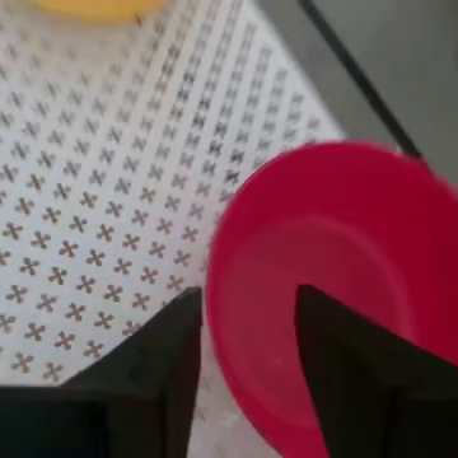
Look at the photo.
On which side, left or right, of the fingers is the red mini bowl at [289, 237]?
Right, no doubt.
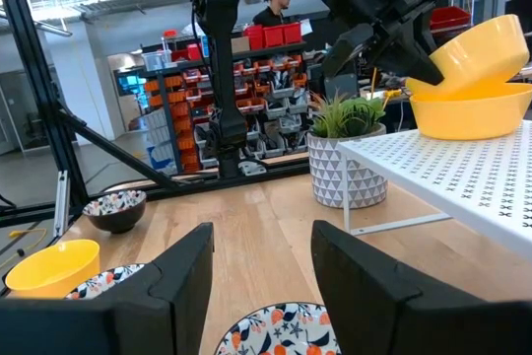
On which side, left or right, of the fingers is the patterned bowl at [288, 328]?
Right, no doubt.
